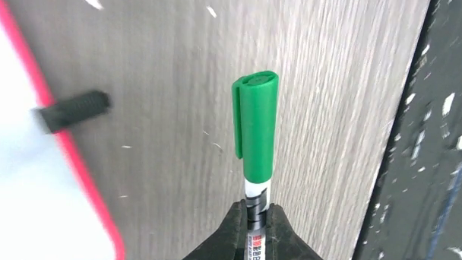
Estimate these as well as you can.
1. Need the green cap located at column 254, row 89's length. Roughly is fine.
4 centimetres
